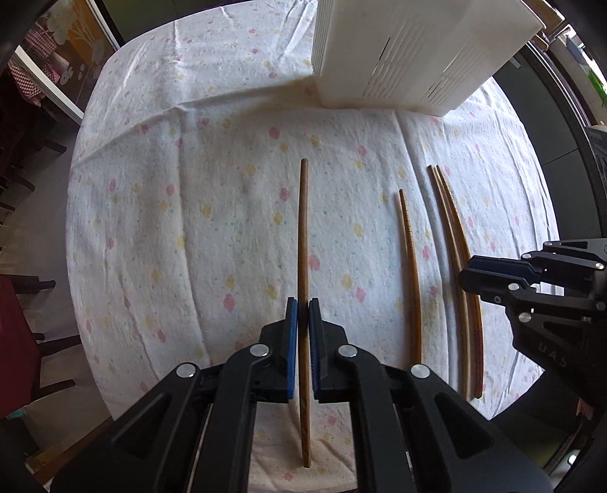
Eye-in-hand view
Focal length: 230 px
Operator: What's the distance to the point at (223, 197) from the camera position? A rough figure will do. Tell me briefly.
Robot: Roughly 150 mm from the viewpoint.
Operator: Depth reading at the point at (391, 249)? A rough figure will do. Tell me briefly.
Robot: 154 mm or so.
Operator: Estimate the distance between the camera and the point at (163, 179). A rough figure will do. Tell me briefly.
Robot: Close to 147 mm.
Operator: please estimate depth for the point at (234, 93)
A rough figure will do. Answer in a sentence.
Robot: That's 158 mm.
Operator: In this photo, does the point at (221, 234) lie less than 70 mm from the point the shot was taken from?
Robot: no
